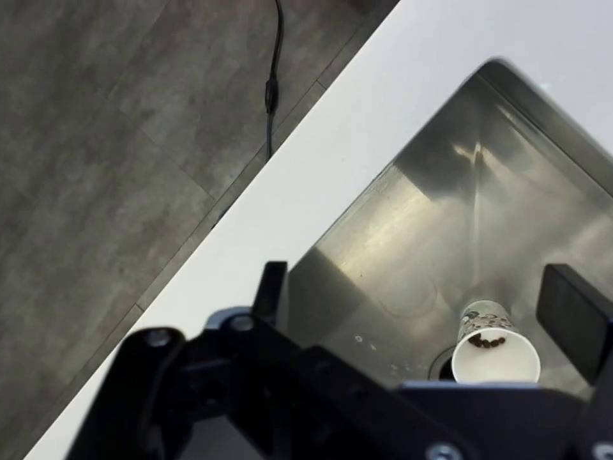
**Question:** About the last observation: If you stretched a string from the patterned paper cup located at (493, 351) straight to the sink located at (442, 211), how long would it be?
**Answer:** The estimated distance from the sink located at (442, 211) to the patterned paper cup located at (493, 351) is 0.18 m.

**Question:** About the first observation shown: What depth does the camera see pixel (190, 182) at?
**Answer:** From where the picture was taken, pixel (190, 182) is about 1.61 m away.

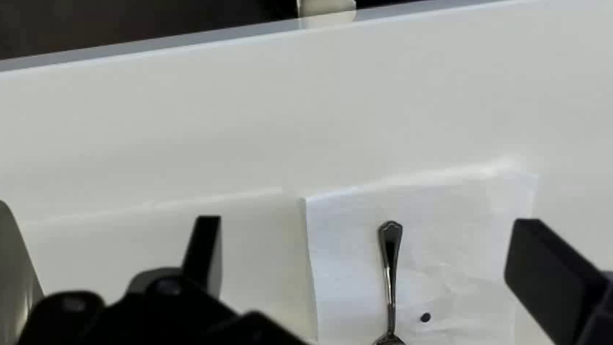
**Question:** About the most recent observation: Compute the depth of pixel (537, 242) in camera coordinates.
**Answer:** Pixel (537, 242) is at a depth of 0.15 m.

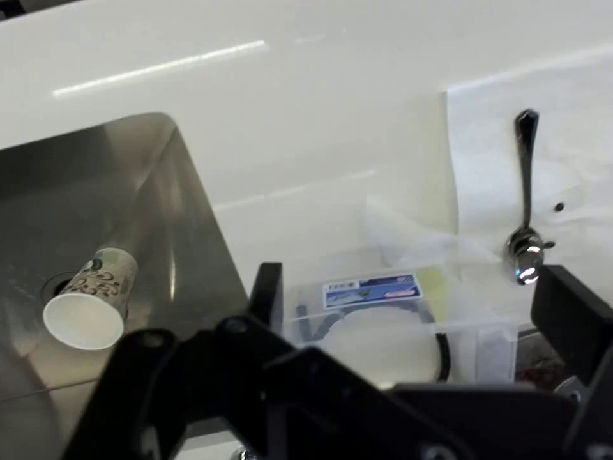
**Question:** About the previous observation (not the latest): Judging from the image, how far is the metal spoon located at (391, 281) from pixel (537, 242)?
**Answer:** The Euclidean distance from the metal spoon located at (391, 281) to pixel (537, 242) measures 0.32 m.

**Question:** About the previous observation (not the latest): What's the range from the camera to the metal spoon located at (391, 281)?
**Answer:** Seen from the camera, the metal spoon located at (391, 281) lies at a depth of 0.46 m.

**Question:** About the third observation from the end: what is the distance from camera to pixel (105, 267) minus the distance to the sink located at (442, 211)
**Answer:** The distance from the camera to pixel (105, 267) exceeds that to the sink located at (442, 211) by 1.18 m.

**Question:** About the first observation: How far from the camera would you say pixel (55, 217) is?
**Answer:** Measured from the camera, pixel (55, 217) is 1.78 m away.

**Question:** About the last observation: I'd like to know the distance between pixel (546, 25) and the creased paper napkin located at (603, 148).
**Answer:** Measured point to point, pixel (546, 25) and the creased paper napkin located at (603, 148) are 0.13 m apart.

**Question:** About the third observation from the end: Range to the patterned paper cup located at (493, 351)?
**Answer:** The camera's distance to the patterned paper cup located at (493, 351) comes out to 0.49 m.

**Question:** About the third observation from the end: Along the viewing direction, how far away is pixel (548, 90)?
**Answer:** Along the camera's viewing axis, pixel (548, 90) is 0.38 m out.

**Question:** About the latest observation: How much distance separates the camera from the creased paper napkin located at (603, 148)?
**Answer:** The distance from the camera to the creased paper napkin located at (603, 148) is 0.41 m.

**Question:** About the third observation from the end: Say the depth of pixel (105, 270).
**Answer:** The image puts pixel (105, 270) at a depth of 1.77 m.

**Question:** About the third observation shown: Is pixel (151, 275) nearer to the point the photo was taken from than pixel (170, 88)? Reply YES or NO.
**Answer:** NO.

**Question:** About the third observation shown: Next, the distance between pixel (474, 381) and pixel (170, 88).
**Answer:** The direct distance between pixel (474, 381) and pixel (170, 88) works out to 0.45 m.

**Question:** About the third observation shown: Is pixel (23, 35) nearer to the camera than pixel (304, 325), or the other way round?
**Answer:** Comparing pixel (304, 325) and pixel (23, 35), the smaller distance from the camera belongs to pixel (23, 35).

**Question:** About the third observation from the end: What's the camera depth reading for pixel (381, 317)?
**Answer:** Pixel (381, 317) lies at roughly 0.63 m from the camera.

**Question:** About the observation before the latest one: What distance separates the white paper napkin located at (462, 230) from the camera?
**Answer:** Along the camera's viewing axis, the white paper napkin located at (462, 230) is 0.45 m out.

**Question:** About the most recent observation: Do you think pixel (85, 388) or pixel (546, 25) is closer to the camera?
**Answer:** Between pixel (85, 388) and pixel (546, 25), the lens is nearest to pixel (546, 25).

